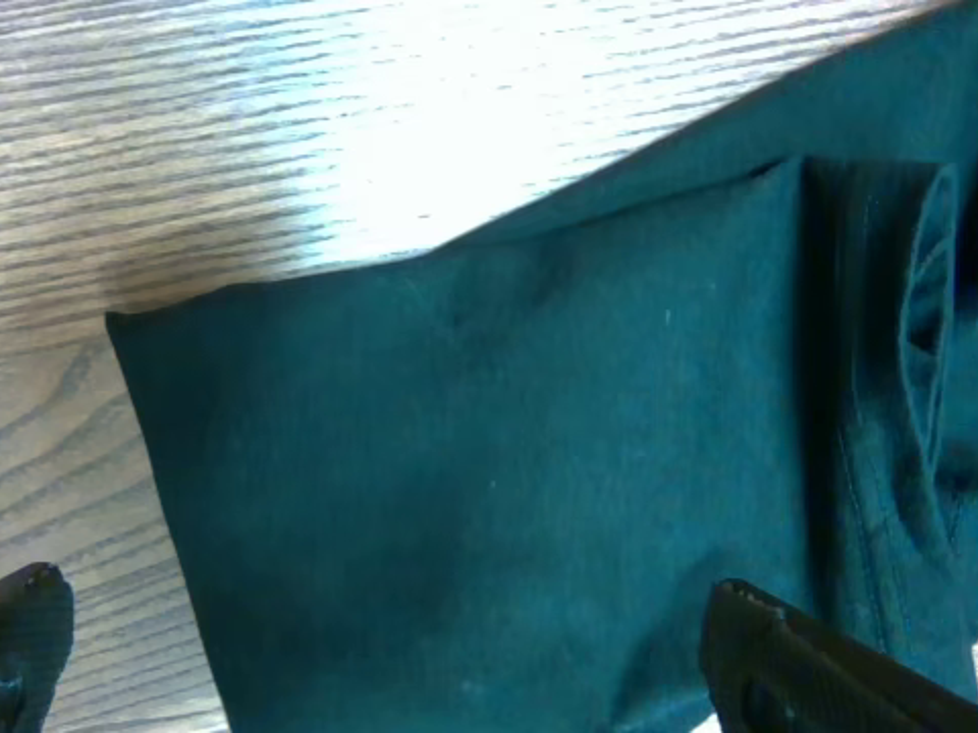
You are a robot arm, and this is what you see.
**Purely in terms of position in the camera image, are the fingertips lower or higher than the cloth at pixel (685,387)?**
In the camera image, the fingertips appear lower than the cloth at pixel (685,387).

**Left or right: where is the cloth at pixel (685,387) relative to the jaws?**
Easy: right.

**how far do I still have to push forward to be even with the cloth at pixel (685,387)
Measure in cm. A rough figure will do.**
12 cm.

